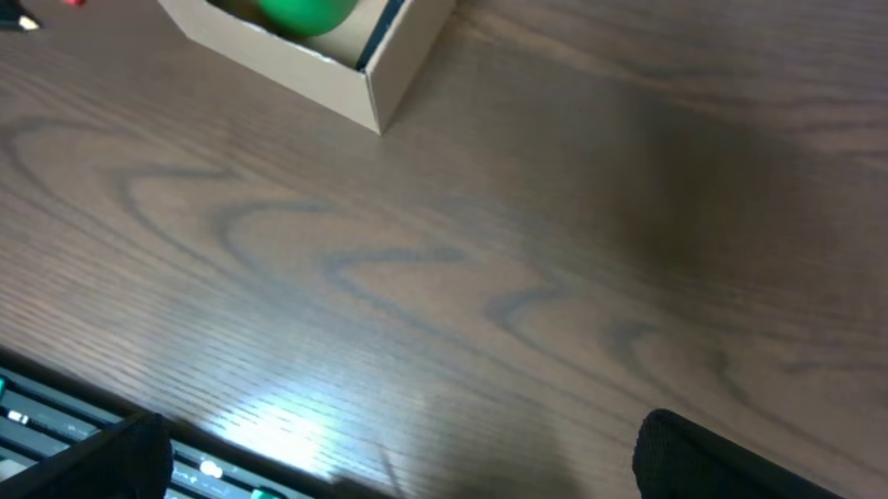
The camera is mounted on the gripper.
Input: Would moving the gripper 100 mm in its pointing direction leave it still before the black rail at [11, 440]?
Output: yes
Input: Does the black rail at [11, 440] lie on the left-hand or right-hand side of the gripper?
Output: left
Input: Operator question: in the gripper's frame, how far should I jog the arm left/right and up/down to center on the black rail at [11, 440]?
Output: 297 mm left; 201 mm down
